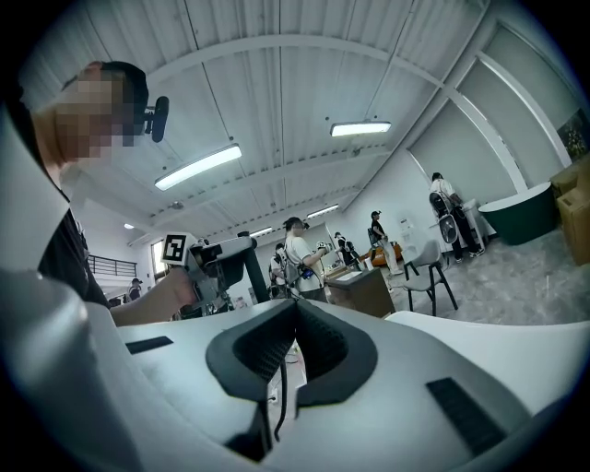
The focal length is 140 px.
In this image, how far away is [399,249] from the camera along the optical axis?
3748 mm

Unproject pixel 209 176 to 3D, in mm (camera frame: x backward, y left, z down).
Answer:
(-2032, 1428, -898)

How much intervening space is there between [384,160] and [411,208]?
1.445 meters

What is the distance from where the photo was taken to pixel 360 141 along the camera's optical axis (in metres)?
2.487

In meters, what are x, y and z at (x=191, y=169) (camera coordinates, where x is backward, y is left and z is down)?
(-1.381, 1.260, -0.742)

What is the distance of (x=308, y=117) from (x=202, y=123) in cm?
140.4

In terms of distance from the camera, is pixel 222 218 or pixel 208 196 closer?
pixel 208 196

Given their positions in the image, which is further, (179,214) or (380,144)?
(380,144)

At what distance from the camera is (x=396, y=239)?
3781mm

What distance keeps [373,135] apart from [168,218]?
4.467 metres

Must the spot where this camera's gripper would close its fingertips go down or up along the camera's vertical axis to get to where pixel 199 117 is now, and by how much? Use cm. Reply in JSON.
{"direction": "up", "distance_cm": 133.0}

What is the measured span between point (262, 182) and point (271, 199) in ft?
3.805

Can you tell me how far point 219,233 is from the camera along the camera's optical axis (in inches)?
167.18

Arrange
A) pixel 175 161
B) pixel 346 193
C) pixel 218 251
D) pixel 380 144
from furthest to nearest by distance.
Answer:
pixel 346 193, pixel 380 144, pixel 175 161, pixel 218 251

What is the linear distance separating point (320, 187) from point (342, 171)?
0.762 meters

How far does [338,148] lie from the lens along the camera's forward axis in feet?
8.364

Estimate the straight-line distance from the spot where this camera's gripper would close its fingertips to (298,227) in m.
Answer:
1.545

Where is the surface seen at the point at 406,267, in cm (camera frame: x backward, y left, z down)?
(-145.1, -137.3, 46.4)

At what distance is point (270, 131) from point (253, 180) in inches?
36.42

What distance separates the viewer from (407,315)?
66.0cm

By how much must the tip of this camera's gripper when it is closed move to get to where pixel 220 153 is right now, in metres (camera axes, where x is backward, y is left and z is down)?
(-1.292, 0.865, -0.951)

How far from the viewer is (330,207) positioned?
4757 millimetres

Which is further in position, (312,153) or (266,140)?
(312,153)

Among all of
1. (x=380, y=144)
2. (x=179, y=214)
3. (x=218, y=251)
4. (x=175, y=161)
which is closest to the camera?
(x=218, y=251)

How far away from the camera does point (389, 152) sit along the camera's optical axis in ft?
9.187

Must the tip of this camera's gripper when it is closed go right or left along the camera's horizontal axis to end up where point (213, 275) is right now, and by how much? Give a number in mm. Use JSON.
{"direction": "left", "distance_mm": 161}

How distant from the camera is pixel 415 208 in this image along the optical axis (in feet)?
9.577
